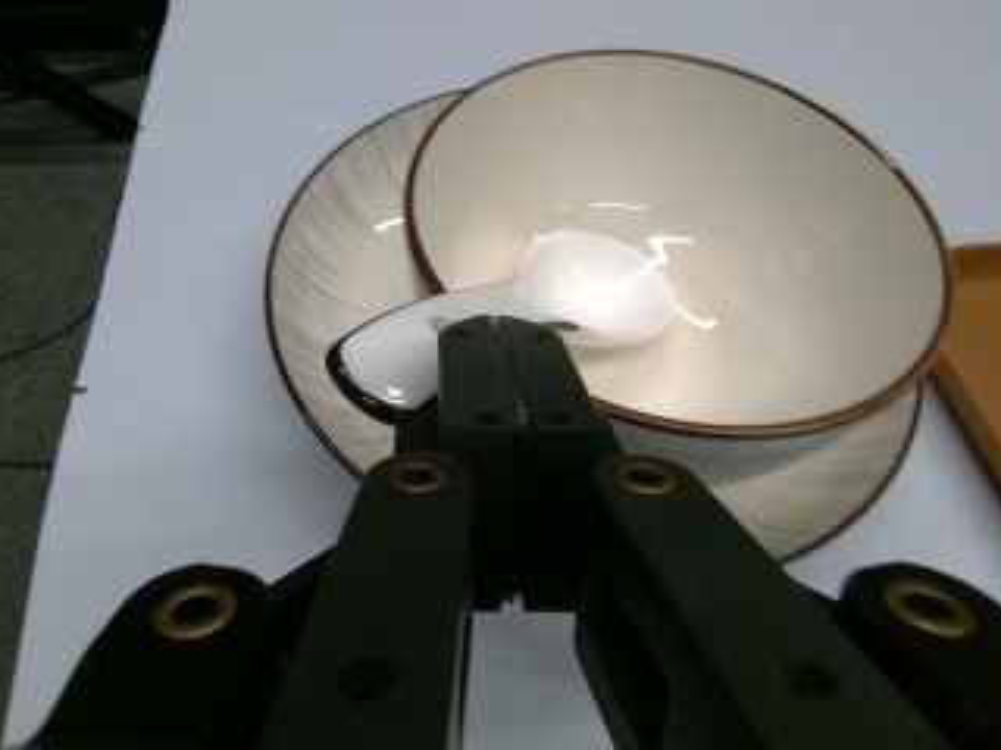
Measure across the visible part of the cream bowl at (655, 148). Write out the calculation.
Real span ≈ 11.4 cm
Edge pixels: (477, 90), (904, 392)
Span in pixels = √((904 − 477)² + (392 − 90)²) = 523 px
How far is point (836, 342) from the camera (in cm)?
15.4
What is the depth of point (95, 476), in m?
0.181
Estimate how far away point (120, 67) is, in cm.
138.0
